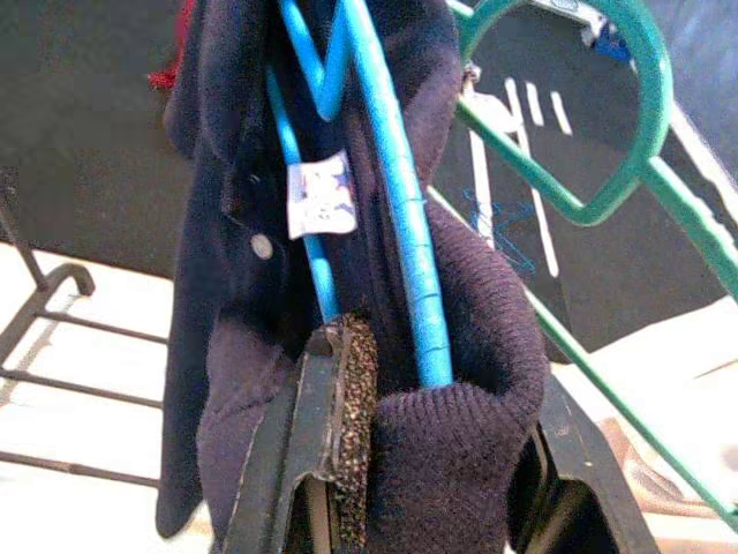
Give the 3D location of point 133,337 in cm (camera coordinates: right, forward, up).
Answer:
(-41.7, 82.4, -11.6)

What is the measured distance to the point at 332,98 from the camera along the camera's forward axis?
11.6 cm

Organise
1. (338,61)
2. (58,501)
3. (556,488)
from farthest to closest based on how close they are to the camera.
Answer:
(58,501) > (338,61) > (556,488)

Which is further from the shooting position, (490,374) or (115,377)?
(115,377)

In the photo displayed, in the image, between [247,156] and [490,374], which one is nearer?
[490,374]

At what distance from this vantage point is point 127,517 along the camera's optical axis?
708mm

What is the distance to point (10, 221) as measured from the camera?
2.136ft

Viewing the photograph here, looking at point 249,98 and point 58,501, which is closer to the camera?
point 249,98

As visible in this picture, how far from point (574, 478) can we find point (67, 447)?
86.4cm

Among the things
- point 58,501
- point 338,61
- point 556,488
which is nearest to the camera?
point 556,488

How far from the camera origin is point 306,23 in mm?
133

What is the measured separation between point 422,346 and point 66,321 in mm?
897

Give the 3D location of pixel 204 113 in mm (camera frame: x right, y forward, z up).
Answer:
(-51, 145, 49)

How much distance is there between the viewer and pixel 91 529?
69.0 cm

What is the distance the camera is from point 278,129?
137mm

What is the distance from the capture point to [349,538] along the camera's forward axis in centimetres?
6.5

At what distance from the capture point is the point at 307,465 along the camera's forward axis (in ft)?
0.212

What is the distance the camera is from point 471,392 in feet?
0.224

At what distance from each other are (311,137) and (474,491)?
0.314ft

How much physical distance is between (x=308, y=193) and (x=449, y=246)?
48mm

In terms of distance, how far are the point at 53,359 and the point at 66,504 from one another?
23.5 centimetres

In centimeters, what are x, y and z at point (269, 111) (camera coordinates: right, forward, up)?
(-2.9, 13.7, 4.7)

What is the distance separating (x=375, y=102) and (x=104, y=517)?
0.839 m
